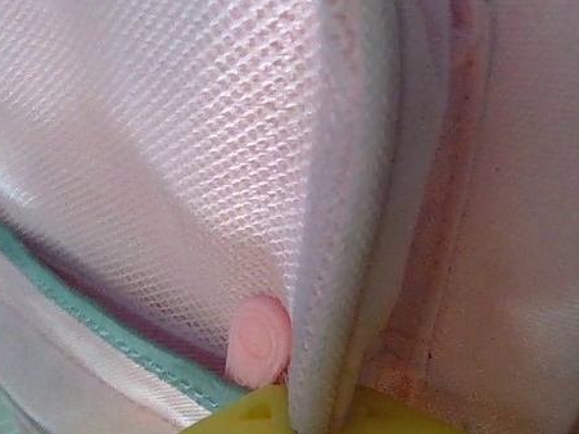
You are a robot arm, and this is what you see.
<question>Checking: how far is pixel <179, 390> from my camera right now? I need it in centimetres. Number only.</question>
<answer>10.6</answer>
<question>Distance from pixel <573, 9> to pixel <448, 121>? I need it in centimetres. Number only.</question>
<answer>2.2</answer>
<question>Now find how far pixel <179, 390> is from pixel <267, 40>. I need it in centimetres. Number only.</question>
<answer>7.4</answer>
<question>Next, the distance between pixel <546, 10> and pixel <419, 132>. I need it in centimetres. Number only.</question>
<answer>2.7</answer>
<question>Camera distance of pixel <419, 132>? I need it in centimetres. Number only.</question>
<answer>6.7</answer>
<question>What is the distance between the camera and pixel <448, 121>? I need it in centimetres. Number only.</question>
<answer>7.6</answer>
<question>Pixel <484, 394> — depth? I need it in centimetres. Number only.</question>
<answer>8.4</answer>
